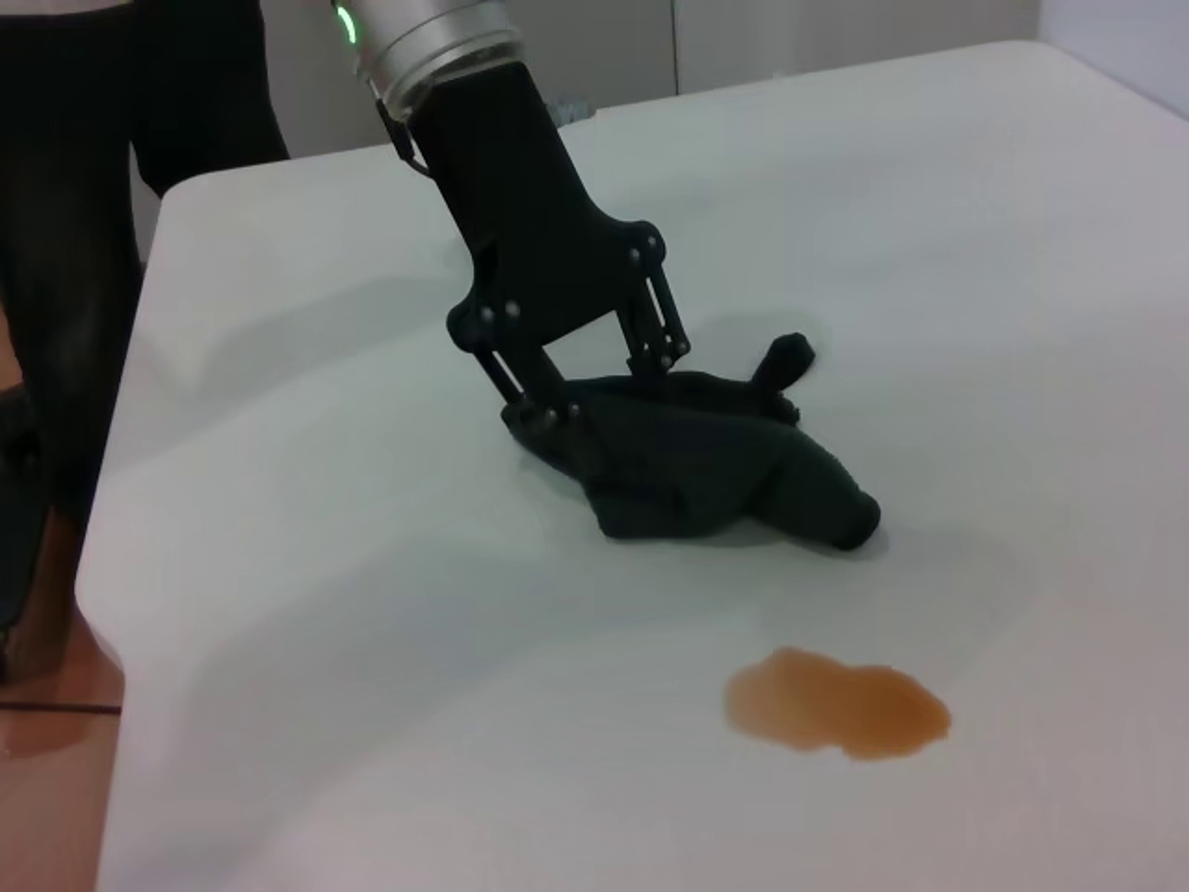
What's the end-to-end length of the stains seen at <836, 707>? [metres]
It comes to about 0.065 m.
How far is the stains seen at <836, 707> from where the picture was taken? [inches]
I'd say 13.3 in.
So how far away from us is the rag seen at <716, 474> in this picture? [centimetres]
38.3 cm.
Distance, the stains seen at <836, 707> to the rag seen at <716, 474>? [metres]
Close to 0.088 m.
